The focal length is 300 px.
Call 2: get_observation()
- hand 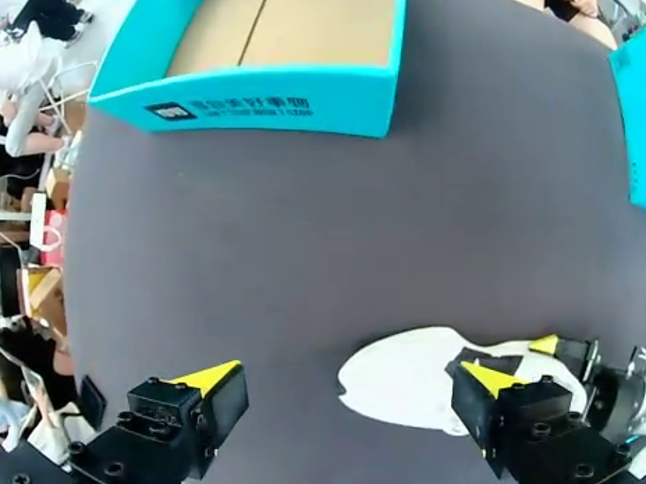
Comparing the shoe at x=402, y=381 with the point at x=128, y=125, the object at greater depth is the point at x=128, y=125.
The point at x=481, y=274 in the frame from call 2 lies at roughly 31cm from the camera.
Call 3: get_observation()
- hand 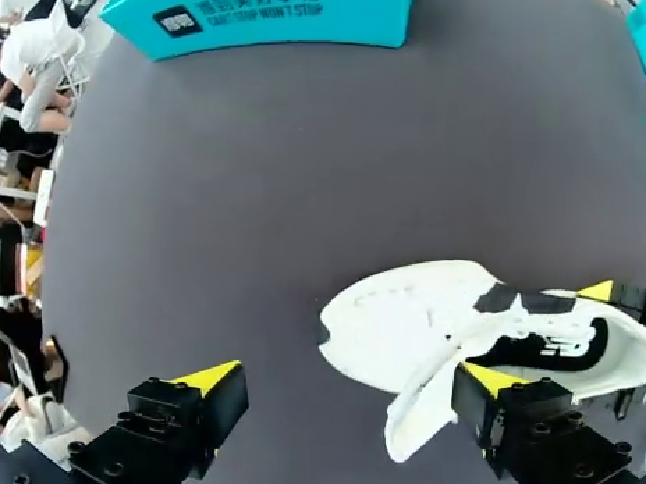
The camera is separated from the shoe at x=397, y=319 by 20cm.
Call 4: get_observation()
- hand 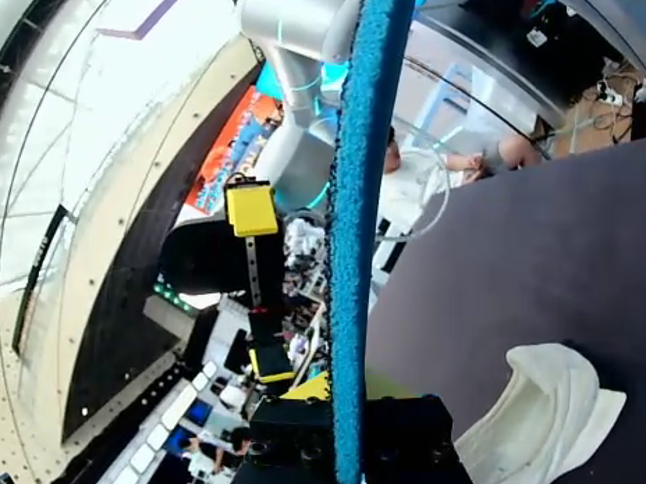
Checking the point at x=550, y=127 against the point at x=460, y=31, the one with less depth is the point at x=460, y=31.
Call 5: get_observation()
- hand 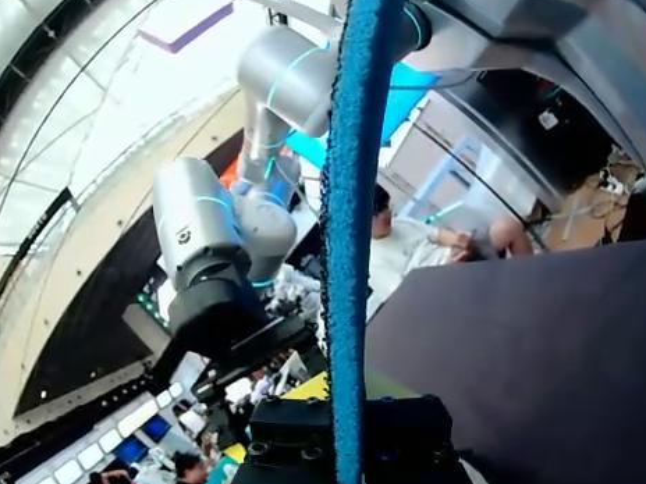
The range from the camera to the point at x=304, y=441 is 6cm.
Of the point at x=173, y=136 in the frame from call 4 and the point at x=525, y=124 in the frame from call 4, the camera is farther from the point at x=173, y=136 in the frame from call 4.
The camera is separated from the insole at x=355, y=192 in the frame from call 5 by 5cm.
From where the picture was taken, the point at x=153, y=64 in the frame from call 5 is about 371cm away.
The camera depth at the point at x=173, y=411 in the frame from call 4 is 507cm.
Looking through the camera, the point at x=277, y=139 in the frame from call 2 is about 35cm away.
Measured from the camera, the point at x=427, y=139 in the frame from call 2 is 32cm away.
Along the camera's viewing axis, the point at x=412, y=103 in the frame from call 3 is 26cm out.
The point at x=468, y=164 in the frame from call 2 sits 32cm from the camera.
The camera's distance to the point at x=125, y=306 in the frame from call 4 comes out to 532cm.
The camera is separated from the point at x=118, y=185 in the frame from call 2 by 40cm.
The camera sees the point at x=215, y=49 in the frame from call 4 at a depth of 459cm.
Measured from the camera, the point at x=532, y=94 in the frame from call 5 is 140cm away.
